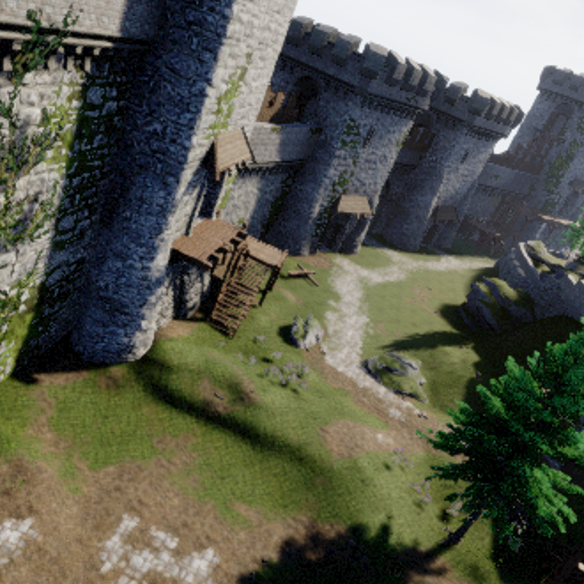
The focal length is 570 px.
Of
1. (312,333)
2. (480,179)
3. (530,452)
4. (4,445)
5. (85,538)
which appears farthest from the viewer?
(480,179)

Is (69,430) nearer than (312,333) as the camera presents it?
Yes

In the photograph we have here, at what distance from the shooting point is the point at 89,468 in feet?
67.1

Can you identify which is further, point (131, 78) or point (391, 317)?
point (391, 317)

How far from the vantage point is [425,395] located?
3590cm

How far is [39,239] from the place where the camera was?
20.1m

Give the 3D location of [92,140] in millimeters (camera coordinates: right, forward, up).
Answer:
(-7529, 20822, 5661)

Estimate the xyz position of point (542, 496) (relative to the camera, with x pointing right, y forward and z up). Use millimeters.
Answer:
(8835, 20894, -7325)

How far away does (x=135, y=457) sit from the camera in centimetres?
2206

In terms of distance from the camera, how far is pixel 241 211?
4216 centimetres

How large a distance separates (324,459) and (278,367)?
21.1ft

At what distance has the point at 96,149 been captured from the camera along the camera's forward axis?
21.4 meters

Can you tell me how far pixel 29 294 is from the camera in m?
21.1

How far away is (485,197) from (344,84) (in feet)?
126

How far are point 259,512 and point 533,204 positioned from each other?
72.6 meters

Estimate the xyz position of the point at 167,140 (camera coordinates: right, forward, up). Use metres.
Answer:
(-5.08, 22.52, 6.05)

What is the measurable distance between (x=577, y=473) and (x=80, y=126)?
2919cm

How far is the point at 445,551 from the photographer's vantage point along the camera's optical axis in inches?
933

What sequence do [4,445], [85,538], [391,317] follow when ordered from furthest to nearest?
[391,317] > [4,445] > [85,538]

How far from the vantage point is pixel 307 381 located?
31.7m

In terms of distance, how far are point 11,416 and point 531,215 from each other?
240ft

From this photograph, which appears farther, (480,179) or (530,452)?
(480,179)

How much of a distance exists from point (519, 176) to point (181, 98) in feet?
214
